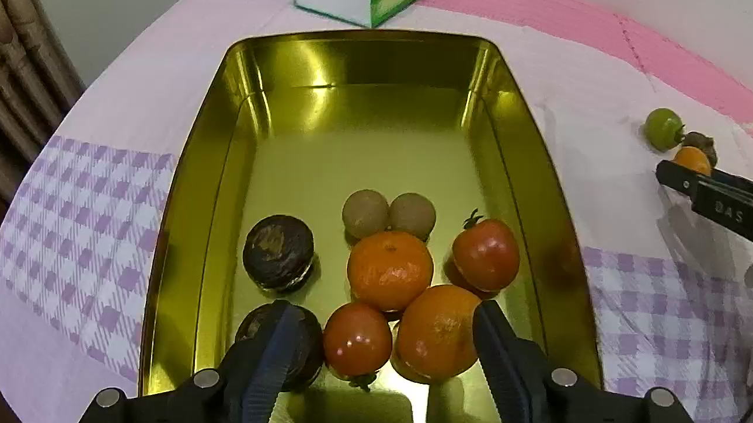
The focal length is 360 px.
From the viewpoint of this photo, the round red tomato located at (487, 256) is 6 in away.
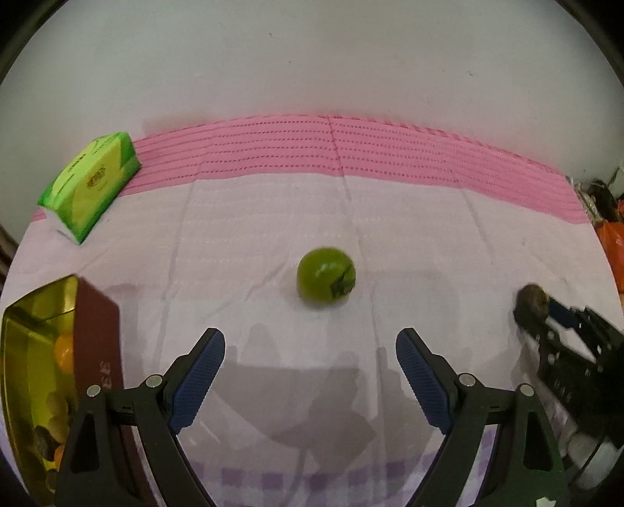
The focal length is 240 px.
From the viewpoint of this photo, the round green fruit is 6 in away.
